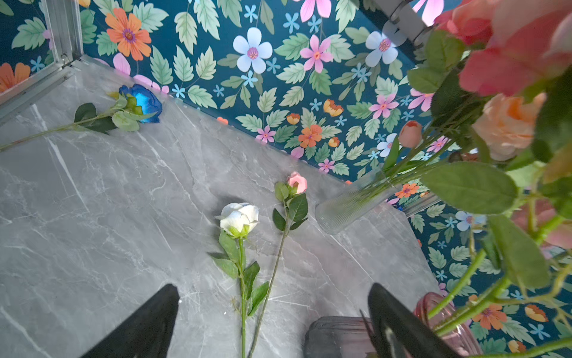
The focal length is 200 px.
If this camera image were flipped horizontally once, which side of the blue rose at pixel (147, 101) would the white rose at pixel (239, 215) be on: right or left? left
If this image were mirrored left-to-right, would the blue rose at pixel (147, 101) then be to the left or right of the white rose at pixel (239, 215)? right
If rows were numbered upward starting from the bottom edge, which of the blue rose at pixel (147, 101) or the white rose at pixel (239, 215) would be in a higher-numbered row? the blue rose
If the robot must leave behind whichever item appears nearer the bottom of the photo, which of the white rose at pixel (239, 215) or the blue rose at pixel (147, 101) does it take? the blue rose
